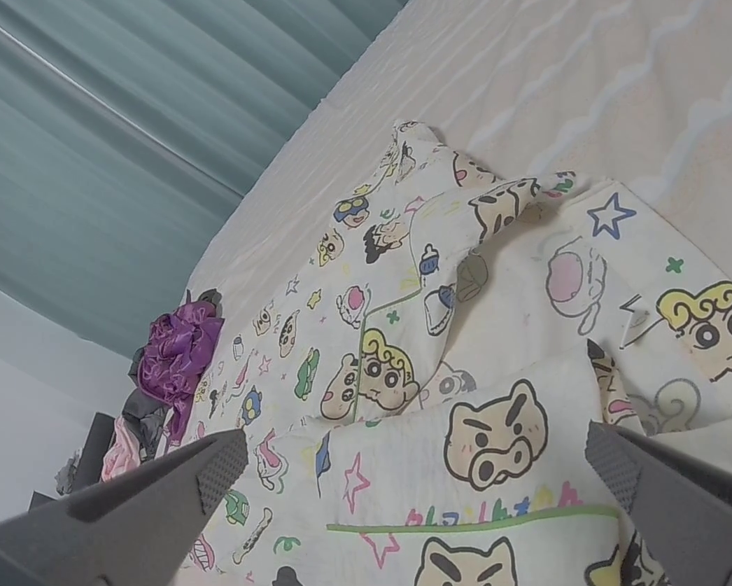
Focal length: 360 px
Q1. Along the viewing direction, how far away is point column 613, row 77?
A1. The camera is 176 mm from point column 613, row 77.

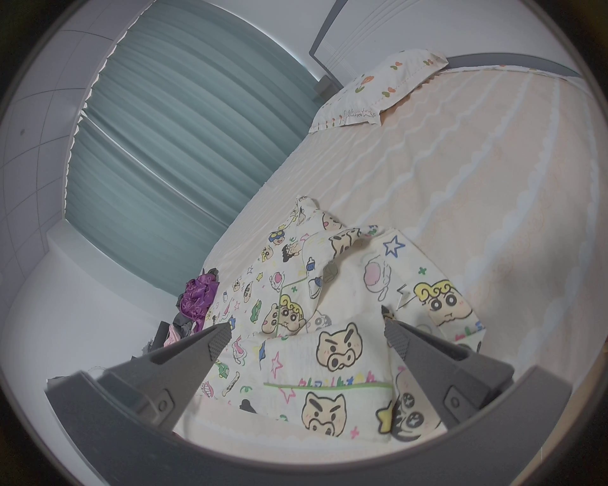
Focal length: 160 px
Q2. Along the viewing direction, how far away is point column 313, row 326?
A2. The camera is 189 mm from point column 313, row 326.

